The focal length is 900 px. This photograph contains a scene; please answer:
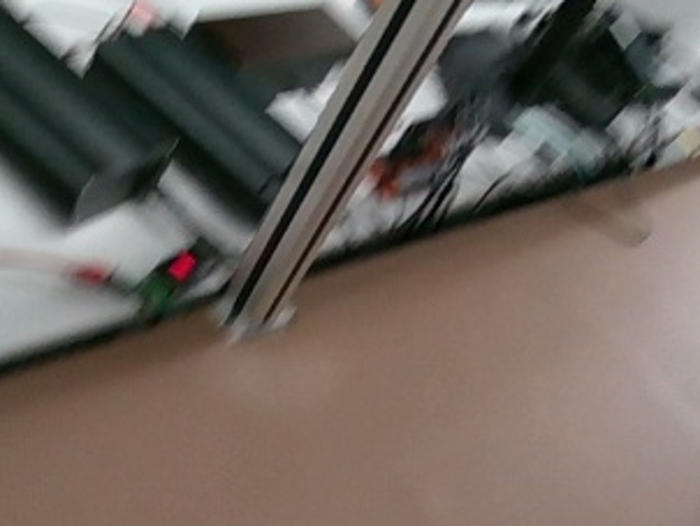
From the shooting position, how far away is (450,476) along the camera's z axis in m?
0.79

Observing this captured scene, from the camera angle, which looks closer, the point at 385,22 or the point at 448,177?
the point at 385,22

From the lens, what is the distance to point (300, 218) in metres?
0.72

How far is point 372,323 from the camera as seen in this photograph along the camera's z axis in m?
0.89

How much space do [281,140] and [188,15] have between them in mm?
269

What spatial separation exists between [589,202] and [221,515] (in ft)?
2.66

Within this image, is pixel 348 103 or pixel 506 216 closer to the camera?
pixel 348 103

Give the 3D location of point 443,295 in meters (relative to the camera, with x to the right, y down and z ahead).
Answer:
(0.100, 0.037, 0.978)

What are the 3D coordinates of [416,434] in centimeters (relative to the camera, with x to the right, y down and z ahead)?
(6.0, 15.7, 80.9)

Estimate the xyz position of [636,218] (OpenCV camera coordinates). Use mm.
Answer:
(407, -59, 1317)

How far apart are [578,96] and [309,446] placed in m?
0.88

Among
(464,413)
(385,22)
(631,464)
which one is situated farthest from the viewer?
(631,464)

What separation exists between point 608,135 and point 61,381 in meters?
1.01

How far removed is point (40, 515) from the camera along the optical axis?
0.59m

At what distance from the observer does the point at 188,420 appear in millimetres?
703

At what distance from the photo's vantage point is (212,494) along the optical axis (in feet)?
2.18

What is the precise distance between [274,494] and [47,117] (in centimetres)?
38.4

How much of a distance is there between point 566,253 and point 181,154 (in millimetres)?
518

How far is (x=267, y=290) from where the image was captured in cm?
77.0

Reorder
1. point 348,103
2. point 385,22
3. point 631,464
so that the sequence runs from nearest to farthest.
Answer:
1. point 385,22
2. point 348,103
3. point 631,464

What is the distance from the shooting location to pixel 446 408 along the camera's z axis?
2.799 ft

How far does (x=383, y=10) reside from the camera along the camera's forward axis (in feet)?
2.00
